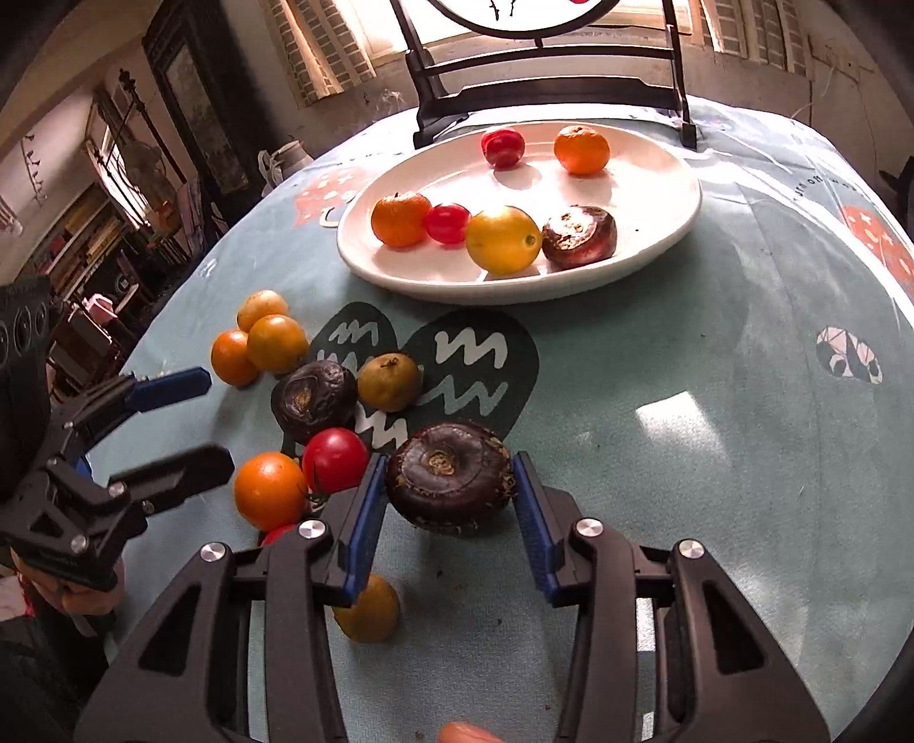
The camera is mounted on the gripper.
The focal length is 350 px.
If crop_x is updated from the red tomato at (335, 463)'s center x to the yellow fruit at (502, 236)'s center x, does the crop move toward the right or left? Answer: right
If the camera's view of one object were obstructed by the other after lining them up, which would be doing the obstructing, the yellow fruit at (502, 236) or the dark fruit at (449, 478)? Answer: the dark fruit
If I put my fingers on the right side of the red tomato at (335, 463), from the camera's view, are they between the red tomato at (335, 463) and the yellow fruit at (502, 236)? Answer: yes
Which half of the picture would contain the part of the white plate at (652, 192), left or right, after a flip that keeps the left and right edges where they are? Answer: right
